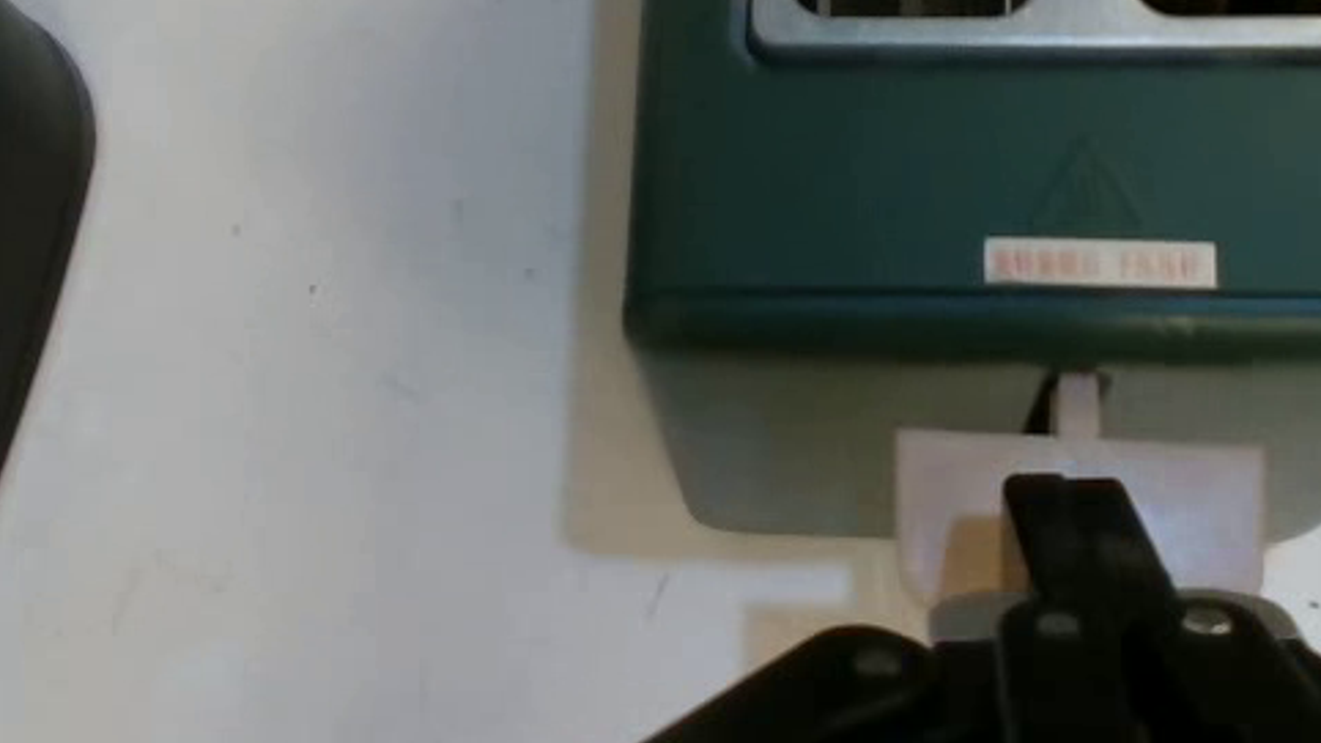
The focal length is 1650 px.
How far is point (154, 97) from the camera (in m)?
0.415
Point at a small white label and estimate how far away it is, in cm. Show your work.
Location: (1072, 264)
Edge pixels: (984, 260), (1217, 267)
Size in pixels = √((1217 − 984)² + (267 − 260)²) = 233 px
Real size ≈ 3.1 cm
Depth = focal length × real size / size in pixels = 1650 × 3.1 / 233 = 22.0 cm
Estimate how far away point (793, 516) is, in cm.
34.3
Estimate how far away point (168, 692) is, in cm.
36.9
